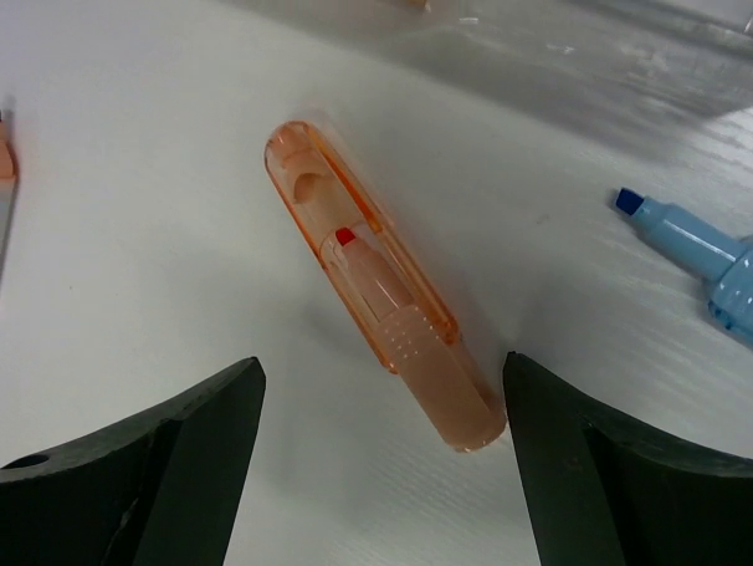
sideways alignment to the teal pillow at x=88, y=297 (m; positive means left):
No teal pillow visible.
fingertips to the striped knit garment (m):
Can't see any striped knit garment.
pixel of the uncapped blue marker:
x=727, y=268
